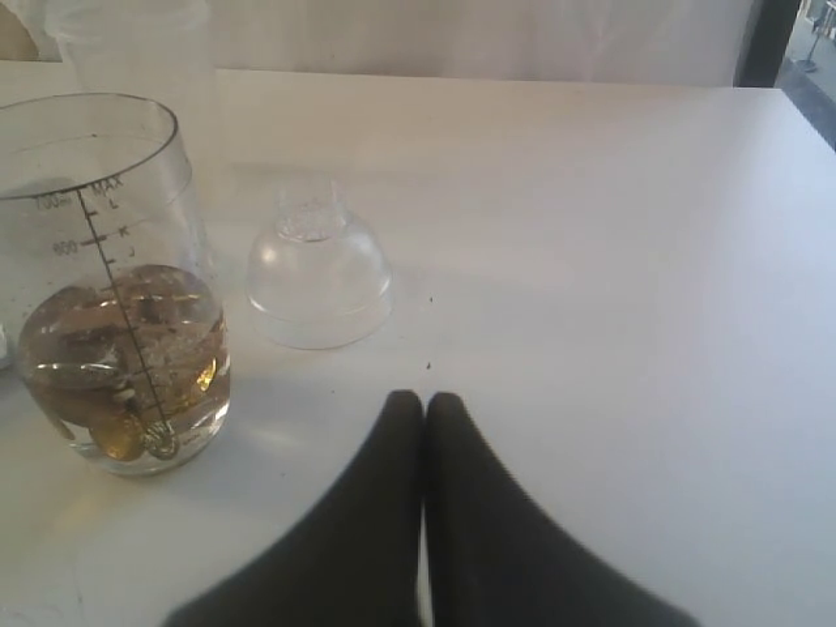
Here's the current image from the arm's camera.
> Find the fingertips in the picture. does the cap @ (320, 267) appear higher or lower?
higher
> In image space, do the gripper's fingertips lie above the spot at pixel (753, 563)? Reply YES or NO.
YES
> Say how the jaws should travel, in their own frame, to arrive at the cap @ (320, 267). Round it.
left by 0.05 metres / down by 0.04 metres / forward by 0.23 metres
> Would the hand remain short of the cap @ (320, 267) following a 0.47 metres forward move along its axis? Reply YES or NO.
NO
